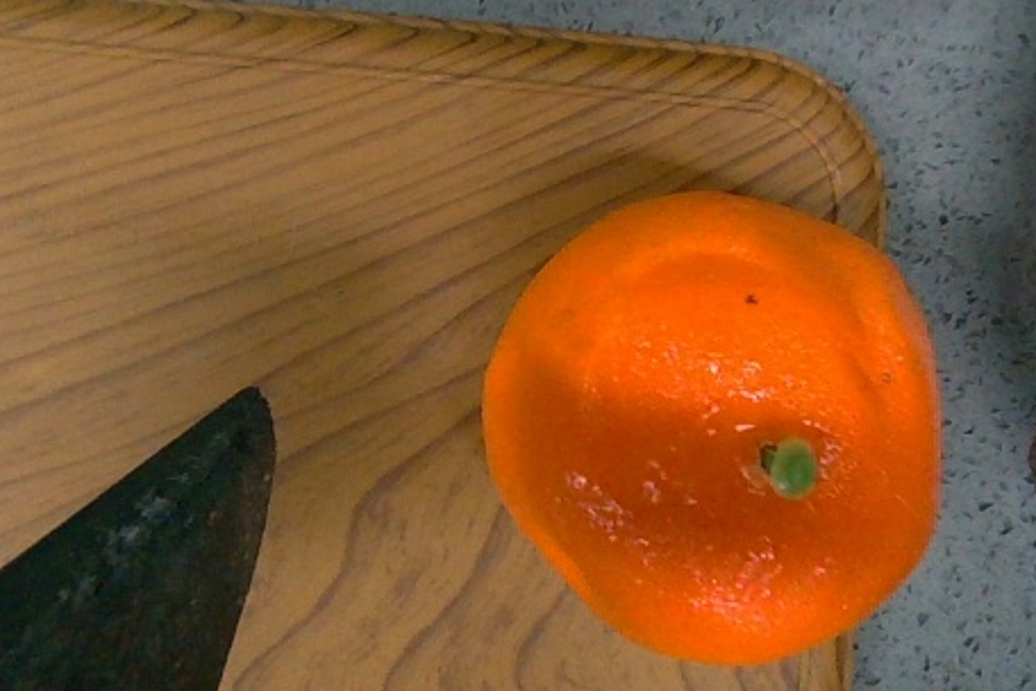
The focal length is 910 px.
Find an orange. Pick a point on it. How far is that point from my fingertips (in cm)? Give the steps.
Where the fingertips would meet: at (651, 425), depth ≈ 10.2 cm
Orange: at (709, 408), depth ≈ 12.5 cm
Ahead = object depth − fingertip depth = 12.5 − 10.2 = 2.3 cm
Right of the fingertips ≈ 1.0 cm
Down from the fingertips ≈ 0.2 cm
Distance = √(ahead² + right² + down²) = √(2.3² + 1.0² + 0.2²) = 2.5 cm
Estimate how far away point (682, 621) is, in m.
0.125
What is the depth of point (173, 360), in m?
0.174
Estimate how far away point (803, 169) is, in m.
0.186
